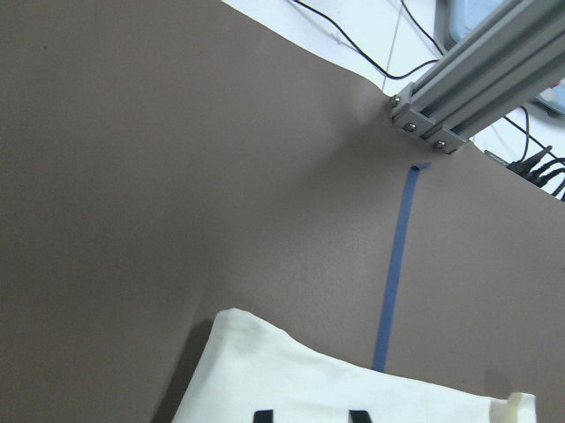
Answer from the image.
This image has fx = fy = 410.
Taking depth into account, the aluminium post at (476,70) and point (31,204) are 11.8 in apart.
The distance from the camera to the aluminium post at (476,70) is 11.5 in.
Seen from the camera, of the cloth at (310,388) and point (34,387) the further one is the cloth at (310,388).
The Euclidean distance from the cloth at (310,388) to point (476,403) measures 5.2 in.
